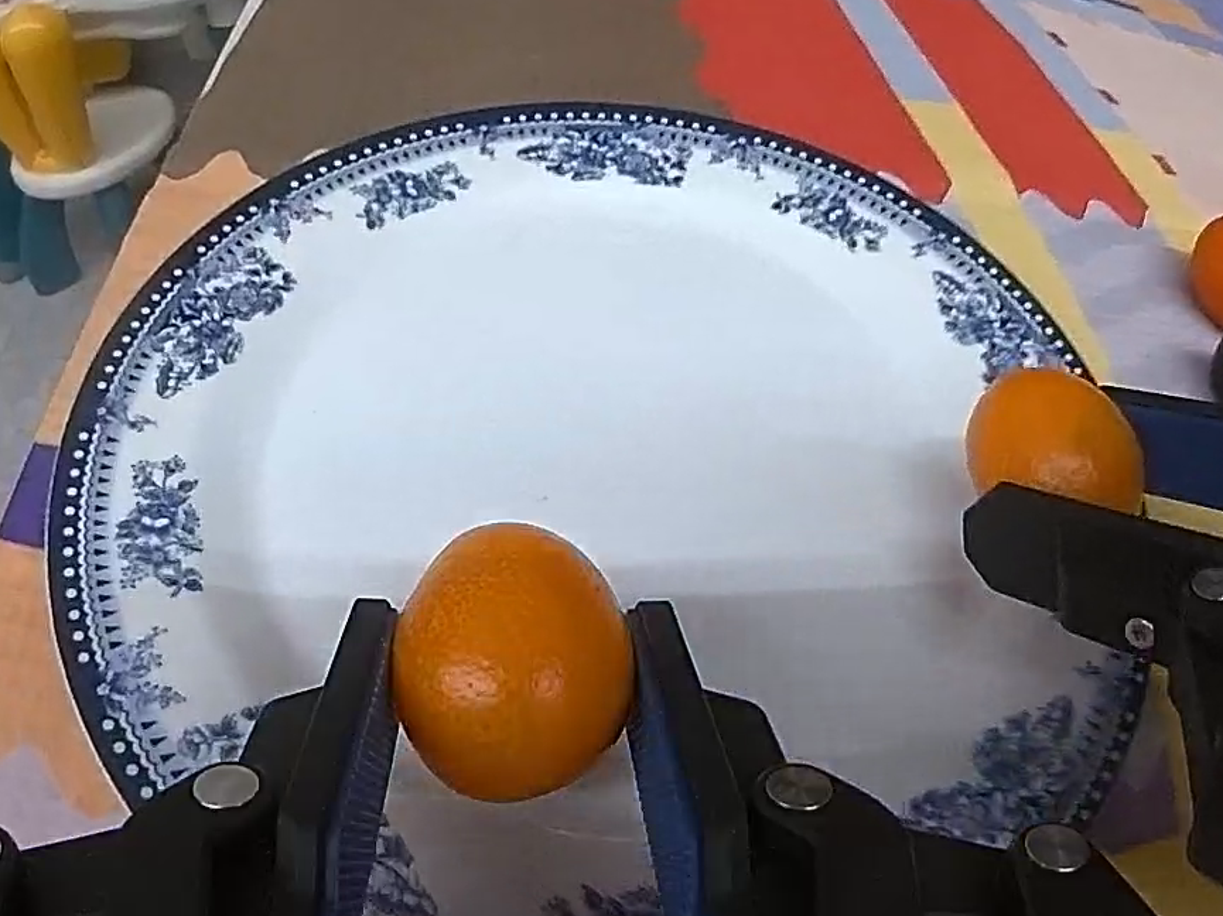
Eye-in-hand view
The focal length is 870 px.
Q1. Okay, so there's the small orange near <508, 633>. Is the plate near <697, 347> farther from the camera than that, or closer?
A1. farther

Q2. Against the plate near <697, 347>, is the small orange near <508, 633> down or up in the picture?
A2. down

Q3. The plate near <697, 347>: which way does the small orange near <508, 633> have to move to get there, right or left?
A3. right

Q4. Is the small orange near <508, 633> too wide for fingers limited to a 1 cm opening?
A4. yes

